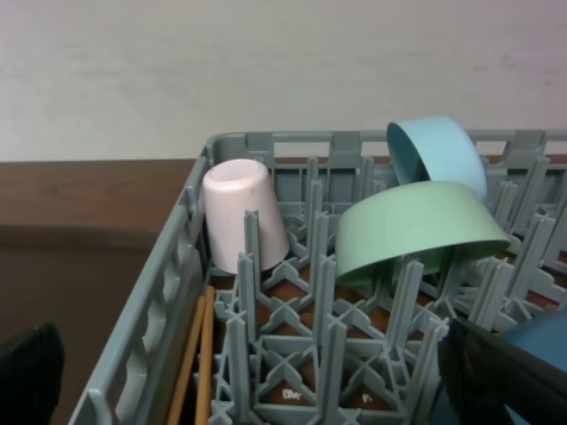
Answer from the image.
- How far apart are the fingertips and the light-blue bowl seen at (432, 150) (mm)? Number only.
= 286
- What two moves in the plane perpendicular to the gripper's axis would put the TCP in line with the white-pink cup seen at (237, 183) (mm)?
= left by 8 / down by 39
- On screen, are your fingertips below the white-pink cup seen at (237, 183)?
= yes
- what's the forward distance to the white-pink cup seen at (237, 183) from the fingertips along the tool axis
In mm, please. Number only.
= 226
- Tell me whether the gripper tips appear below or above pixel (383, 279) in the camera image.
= below
